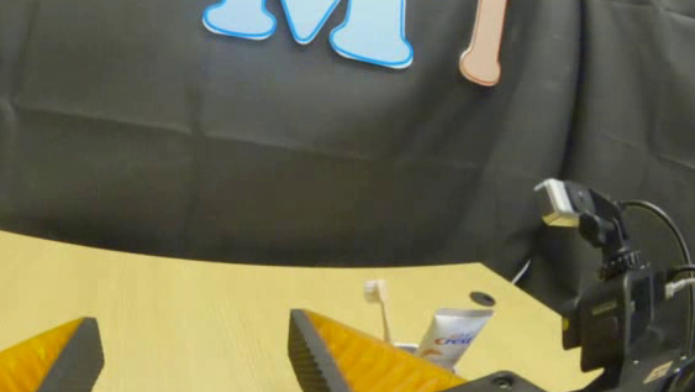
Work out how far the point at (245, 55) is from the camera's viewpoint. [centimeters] about 66.5 cm
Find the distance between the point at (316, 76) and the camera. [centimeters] about 73.9 cm
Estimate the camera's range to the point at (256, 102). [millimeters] about 702 mm
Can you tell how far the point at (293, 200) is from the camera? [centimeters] about 79.8 cm
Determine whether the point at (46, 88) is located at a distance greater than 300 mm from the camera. yes
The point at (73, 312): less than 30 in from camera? yes
